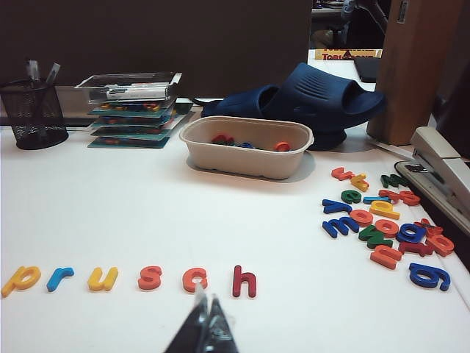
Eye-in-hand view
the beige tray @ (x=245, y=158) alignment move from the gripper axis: right by 11 mm / down by 131 mm
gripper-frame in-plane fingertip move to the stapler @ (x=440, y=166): right by 238 mm / down by 114 mm
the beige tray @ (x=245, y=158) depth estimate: 444 mm
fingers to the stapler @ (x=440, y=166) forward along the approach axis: 282 mm
